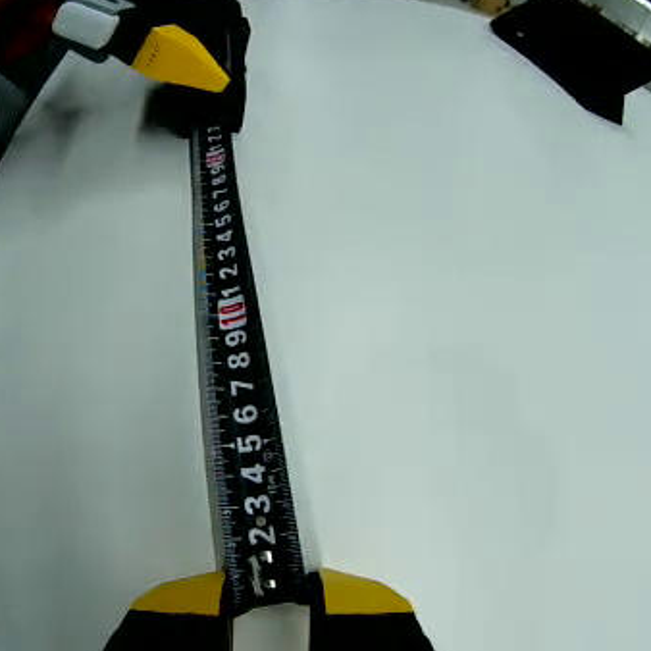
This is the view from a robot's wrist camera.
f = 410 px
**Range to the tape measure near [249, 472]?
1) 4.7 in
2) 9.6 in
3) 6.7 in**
1)

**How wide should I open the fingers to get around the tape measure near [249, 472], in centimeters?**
2.3 cm

